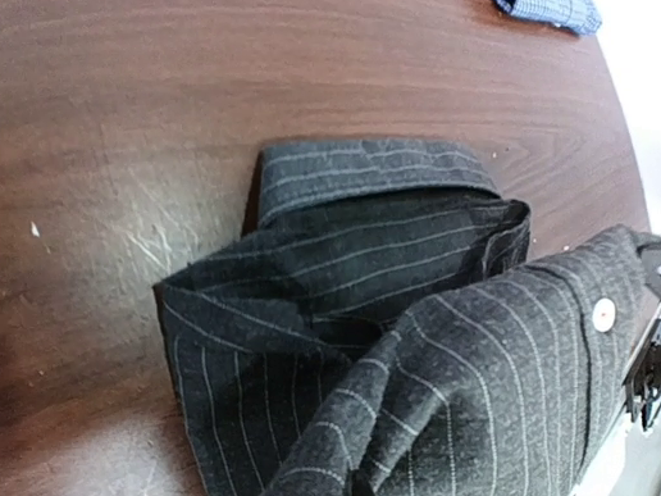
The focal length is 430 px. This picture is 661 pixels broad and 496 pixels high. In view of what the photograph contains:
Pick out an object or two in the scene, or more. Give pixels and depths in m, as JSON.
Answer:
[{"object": "cloth", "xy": [427, 381], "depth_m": 0.107}]

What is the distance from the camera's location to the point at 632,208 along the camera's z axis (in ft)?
1.62

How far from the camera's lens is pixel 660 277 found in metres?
0.19

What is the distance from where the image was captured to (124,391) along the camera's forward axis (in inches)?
5.48

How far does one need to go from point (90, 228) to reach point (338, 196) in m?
0.11

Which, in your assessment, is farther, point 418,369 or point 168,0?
point 168,0

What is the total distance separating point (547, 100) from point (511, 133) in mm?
101

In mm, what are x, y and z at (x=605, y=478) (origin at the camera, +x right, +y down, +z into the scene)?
(313, 258, 371)

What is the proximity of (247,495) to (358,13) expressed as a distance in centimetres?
25.4

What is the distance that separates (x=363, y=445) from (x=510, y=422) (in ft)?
0.17

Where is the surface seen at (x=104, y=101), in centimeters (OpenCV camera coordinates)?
(-8.8, -5.8, 14.7)

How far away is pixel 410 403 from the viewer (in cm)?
10.3

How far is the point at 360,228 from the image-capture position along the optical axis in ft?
0.65

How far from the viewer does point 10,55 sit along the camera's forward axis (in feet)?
0.41

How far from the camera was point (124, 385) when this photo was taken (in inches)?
5.50

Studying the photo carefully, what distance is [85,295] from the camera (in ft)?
0.45

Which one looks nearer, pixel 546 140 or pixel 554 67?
pixel 546 140

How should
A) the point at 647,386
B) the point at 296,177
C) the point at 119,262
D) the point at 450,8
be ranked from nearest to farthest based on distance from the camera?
the point at 119,262, the point at 296,177, the point at 450,8, the point at 647,386
